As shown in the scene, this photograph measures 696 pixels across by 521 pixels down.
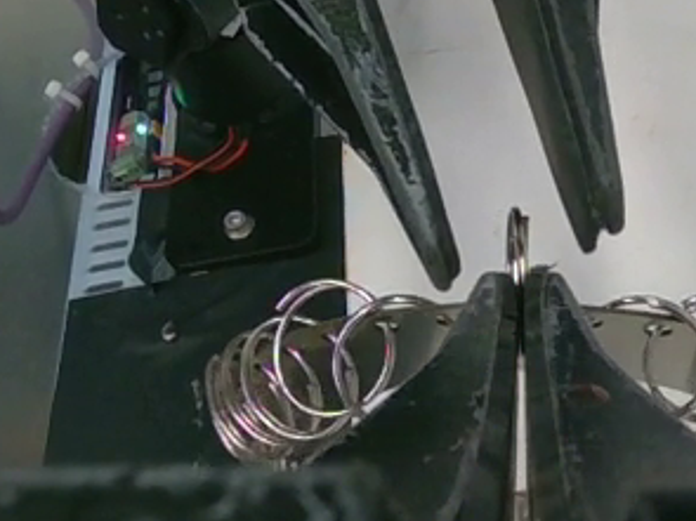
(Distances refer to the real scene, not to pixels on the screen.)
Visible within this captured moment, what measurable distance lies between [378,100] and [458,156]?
0.33 m

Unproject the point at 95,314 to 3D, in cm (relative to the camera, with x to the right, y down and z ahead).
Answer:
(-10.8, 2.3, 47.8)

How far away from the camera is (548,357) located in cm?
10.7

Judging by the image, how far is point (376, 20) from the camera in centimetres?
15.0

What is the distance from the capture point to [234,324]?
458 mm

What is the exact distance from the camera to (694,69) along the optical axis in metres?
0.46

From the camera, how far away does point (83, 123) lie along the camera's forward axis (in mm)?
546

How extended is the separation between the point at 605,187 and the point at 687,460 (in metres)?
0.08

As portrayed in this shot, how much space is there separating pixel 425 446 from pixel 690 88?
0.41 m

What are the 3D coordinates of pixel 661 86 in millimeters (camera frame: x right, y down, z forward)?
(149, -83, 462)

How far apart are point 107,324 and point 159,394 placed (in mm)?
46

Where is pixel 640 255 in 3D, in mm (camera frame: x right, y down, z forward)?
(125, -2, 421)

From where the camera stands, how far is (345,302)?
0.45m

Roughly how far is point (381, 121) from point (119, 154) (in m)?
0.39

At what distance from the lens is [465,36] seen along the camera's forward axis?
0.51m

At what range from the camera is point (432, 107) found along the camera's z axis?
0.49m

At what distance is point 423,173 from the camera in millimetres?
157
